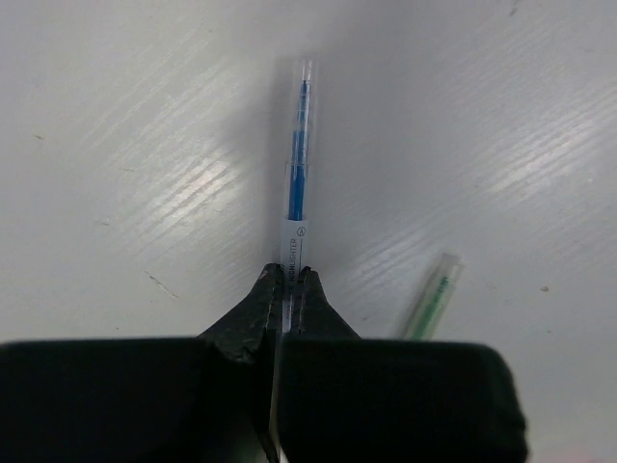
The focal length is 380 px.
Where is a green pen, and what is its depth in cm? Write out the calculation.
Location: (432, 301)
Edge pixels: (422, 293), (447, 305)
Size in pixels = √((447 − 422)² + (305 − 293)²) = 28 px
True size ≈ 1.2 cm
Distance = focal length × true size / size in pixels = 380 × 1.2 / 28 = 16.3 cm
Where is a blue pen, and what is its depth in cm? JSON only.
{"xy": [297, 175], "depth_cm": 13.8}
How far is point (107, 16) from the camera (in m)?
0.120
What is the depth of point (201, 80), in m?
0.127
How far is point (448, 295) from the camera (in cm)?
16.0
